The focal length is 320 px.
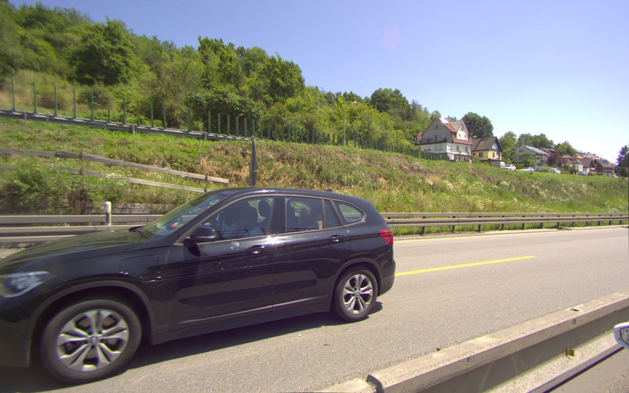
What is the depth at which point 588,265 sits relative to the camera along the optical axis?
758 centimetres

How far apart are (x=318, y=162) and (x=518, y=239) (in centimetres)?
1135

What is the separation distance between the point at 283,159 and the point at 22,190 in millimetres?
12076

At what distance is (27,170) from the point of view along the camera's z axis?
8.47 metres

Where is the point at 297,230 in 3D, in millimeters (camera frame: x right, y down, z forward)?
(-210, 328, 3466)

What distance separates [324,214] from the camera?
4.28m

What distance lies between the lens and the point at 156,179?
34.6 feet

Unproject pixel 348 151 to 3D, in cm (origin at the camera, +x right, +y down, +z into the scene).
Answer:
(244, -355, 2491)

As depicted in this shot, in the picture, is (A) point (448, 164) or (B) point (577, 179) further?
(B) point (577, 179)

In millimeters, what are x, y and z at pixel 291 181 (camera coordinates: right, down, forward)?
(-1470, -987, 18653)

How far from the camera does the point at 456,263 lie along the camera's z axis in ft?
24.4

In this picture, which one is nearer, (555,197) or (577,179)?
(555,197)

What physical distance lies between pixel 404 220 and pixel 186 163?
13.0m

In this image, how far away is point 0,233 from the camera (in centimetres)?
676

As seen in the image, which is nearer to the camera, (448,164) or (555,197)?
(448,164)

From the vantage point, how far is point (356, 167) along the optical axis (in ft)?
73.4

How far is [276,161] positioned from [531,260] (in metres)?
13.8

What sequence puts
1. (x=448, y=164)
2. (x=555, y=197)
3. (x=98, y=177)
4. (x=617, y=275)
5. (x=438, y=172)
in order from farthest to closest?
(x=555, y=197) > (x=448, y=164) > (x=438, y=172) > (x=98, y=177) > (x=617, y=275)

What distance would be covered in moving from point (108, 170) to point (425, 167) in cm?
2630

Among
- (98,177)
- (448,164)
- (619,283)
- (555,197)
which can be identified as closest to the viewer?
(619,283)

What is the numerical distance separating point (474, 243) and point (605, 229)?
12.6 m

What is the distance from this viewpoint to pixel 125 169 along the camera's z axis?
37.7ft

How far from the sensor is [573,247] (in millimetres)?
10539
